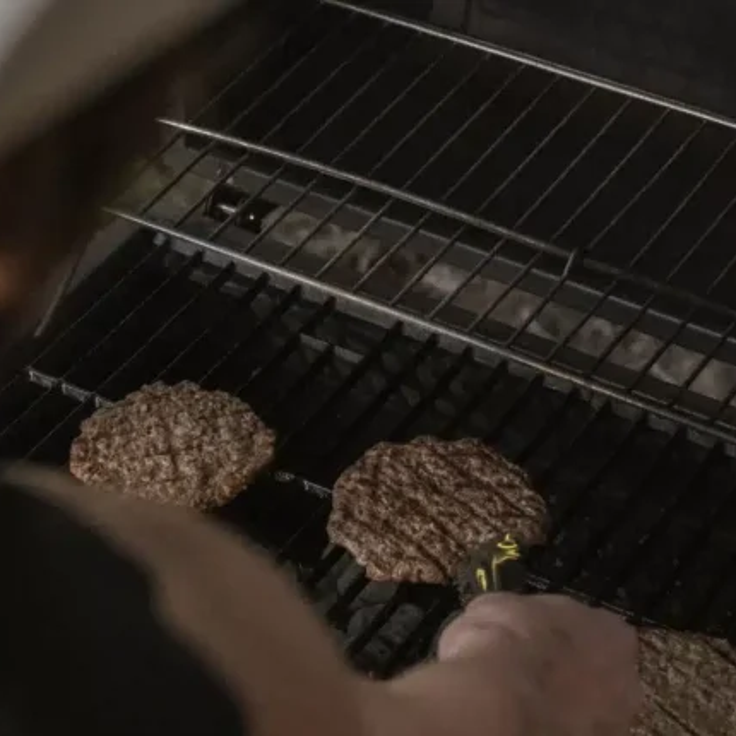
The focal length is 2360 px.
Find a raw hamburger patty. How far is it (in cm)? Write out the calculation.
Location: (430, 507)
Edge pixels: (327, 522), (538, 495)
Size in the image = √((538 − 327)² + (522 − 495)²) = 213 px
Real size ≈ 11.3 cm
Distance from the camera = focal length × real size ÷ size in the image = 2360 × 11.3 ÷ 213 = 125.2 cm
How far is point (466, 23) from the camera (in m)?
1.390
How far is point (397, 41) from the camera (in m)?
1.422
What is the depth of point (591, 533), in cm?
126.1
